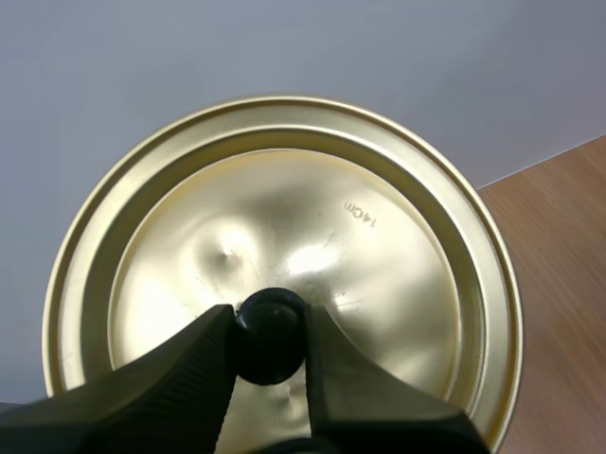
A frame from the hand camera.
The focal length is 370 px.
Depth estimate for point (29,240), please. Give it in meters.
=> 0.299
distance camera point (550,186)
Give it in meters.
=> 0.480
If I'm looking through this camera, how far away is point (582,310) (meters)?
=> 0.402
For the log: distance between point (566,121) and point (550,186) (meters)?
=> 0.087
